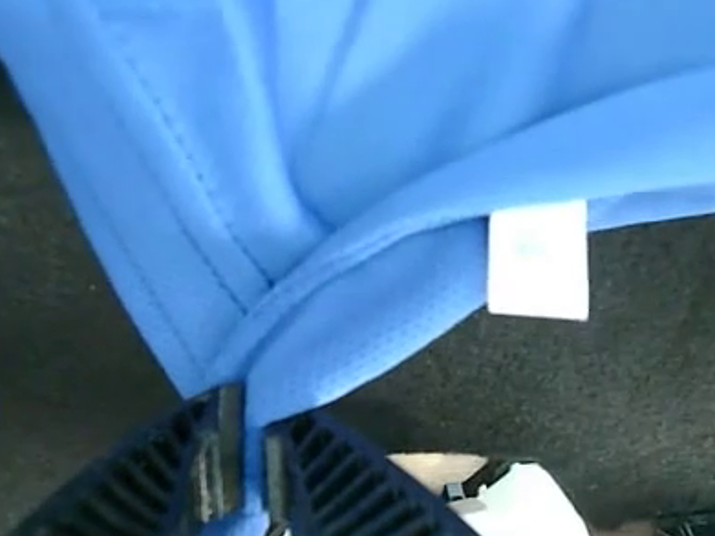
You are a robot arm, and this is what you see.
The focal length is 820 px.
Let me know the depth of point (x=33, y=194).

163 mm.

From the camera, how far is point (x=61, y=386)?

189 mm.

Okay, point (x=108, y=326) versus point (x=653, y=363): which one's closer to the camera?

Point (x=108, y=326).

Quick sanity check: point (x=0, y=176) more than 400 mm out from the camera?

No.

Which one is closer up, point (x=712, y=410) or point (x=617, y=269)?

Point (x=617, y=269).

